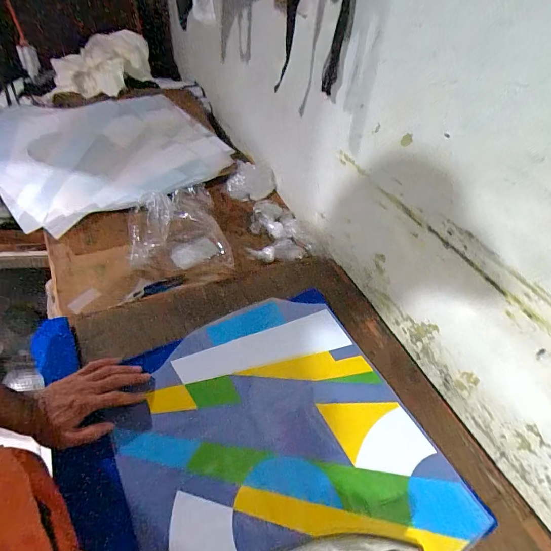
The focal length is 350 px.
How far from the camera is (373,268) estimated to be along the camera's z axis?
29.24 inches

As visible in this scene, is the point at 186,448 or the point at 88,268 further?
the point at 88,268

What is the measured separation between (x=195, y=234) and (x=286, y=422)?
50.2 cm

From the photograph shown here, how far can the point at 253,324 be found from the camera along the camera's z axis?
2.238 feet

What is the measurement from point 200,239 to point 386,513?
66.5 cm

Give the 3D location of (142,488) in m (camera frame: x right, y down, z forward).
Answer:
(-0.187, 0.299, 0.488)

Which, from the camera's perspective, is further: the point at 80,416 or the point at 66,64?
the point at 66,64

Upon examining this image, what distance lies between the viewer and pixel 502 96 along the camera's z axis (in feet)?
1.367

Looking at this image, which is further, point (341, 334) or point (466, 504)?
point (341, 334)

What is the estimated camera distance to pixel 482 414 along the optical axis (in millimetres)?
589

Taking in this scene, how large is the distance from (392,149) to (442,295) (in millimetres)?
263

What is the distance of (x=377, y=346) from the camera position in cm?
70.9

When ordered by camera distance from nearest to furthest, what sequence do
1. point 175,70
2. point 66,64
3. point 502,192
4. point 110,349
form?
point 502,192 < point 110,349 < point 66,64 < point 175,70

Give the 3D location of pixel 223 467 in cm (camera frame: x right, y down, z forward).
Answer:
(-7.7, 28.5, 51.7)

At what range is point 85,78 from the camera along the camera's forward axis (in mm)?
1123

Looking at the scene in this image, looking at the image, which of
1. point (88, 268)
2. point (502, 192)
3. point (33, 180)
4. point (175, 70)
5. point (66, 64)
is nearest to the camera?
point (502, 192)

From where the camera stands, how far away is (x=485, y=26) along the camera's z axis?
0.415 metres

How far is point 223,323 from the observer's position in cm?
67.3

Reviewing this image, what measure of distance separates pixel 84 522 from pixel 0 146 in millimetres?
1159

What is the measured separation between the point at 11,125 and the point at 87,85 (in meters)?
0.266

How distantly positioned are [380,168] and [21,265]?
3.313ft

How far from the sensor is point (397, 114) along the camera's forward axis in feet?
1.862

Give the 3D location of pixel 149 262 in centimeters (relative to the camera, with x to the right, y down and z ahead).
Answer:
(-28.6, -2.9, 79.1)
